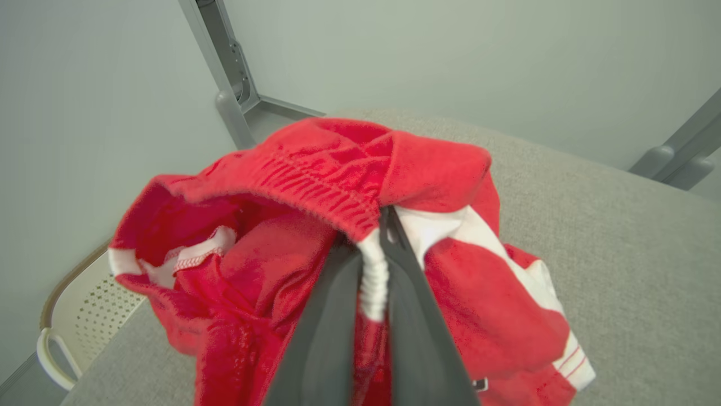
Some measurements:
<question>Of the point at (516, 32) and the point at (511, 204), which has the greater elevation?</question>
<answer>the point at (516, 32)</answer>
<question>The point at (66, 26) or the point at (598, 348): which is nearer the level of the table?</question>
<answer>the point at (598, 348)</answer>
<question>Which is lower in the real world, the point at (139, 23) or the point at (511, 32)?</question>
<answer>the point at (511, 32)</answer>
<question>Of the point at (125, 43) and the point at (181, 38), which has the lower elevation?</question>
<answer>the point at (181, 38)</answer>
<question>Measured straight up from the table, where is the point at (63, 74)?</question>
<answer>approx. 3.9 cm</answer>
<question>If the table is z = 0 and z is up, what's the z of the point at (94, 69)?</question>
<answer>approx. 3.1 cm</answer>
